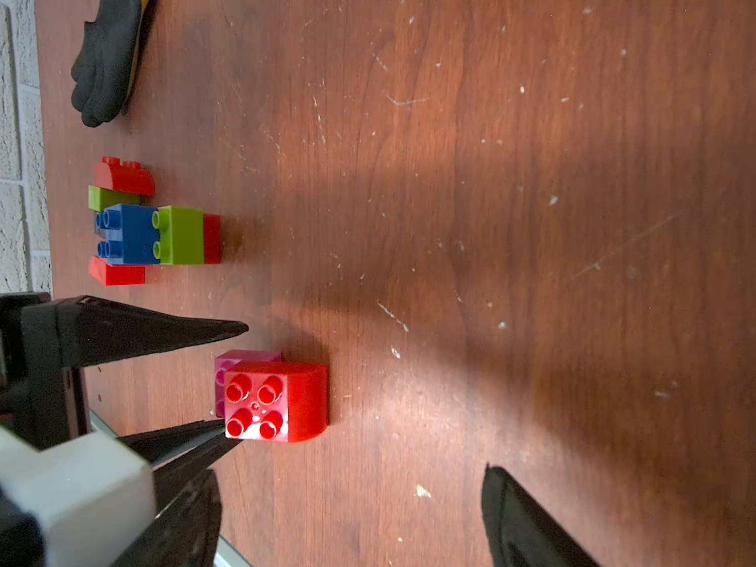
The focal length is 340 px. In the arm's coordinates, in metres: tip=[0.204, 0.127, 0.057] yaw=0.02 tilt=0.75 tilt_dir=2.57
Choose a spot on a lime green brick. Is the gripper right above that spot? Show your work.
Lime green brick: pixel (178, 222)
Where the gripper would land: (437, 421)
Offset right in the image: about -0.144 m
Offset up in the image: about 0.082 m
Image right, in the arm's axes = (cos(yaw), sin(yaw)) = (cos(0.02), sin(0.02)) = (1.000, 0.020)
Image up, in the arm's axes = (-sin(yaw), cos(yaw)) = (-0.020, 1.000)
Move = offset right * image right + offset up * image up = -0.144 * (1.000, 0.020) + 0.082 * (-0.020, 1.000) = (-0.146, 0.079) m
Target = tip + move = (0.204, 0.127) + (-0.146, 0.079) = (0.058, 0.206) m
Distance to move = sqrt((-0.146)^2 + 0.079^2) = 0.166 m
Lined up (within 0.02 m)? 0.166 >= 0.02, so no
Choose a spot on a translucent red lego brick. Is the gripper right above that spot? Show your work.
Translucent red lego brick: pixel (275, 394)
Where the gripper would land: (437, 421)
Offset right in the image: about -0.063 m
Offset up in the image: about 0.005 m
Image right, in the arm's axes = (cos(yaw), sin(yaw)) = (cos(0.02), sin(0.02)) = (1.000, 0.020)
Image up, in the arm's axes = (-sin(yaw), cos(yaw)) = (-0.020, 1.000)
Move = offset right * image right + offset up * image up = -0.063 * (1.000, 0.020) + 0.005 * (-0.020, 1.000) = (-0.063, 0.004) m
Target = tip + move = (0.204, 0.127) + (-0.063, 0.004) = (0.141, 0.131) m
Distance to move = sqrt((-0.063)^2 + 0.004^2) = 0.063 m
Lined up (within 0.02 m)? 0.063 >= 0.02, so no
